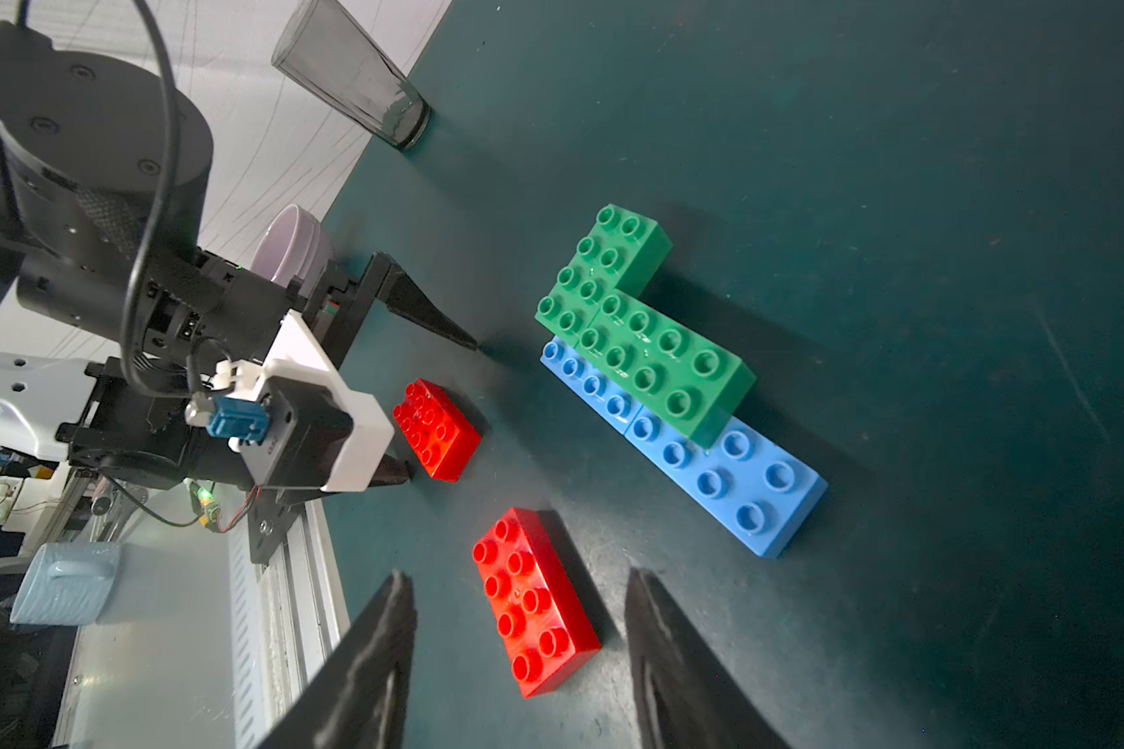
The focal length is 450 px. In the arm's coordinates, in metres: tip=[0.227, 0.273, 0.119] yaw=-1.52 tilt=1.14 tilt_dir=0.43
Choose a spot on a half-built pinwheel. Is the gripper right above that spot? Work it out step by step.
Half-built pinwheel: pixel (651, 368)
Going straight down, the gripper lands at: (683, 619)
Gap right in the image ≈ 0.018 m (measured in the arm's xy plane; from this camera angle, the point appears left of the landing spot)
Gap up in the image ≈ 0.077 m
Image right, in the arm's axes = (cos(yaw), sin(yaw)) = (cos(-1.52), sin(-1.52)) = (0.051, -0.999)
Image up, in the arm's axes = (-sin(yaw), cos(yaw)) = (0.999, 0.051)
Move = gap right × image right + gap up × image up = 0.018 × (0.051, -0.999) + 0.077 × (0.999, 0.051) = (0.078, -0.014) m
New position = tip + move = (0.227, 0.273) + (0.078, -0.014) = (0.305, 0.259) m
Length of the move = √(0.078² + (-0.014)²) = 0.079 m
Lined up (within 0.02 m)? 0.079 ≥ 0.02, so no
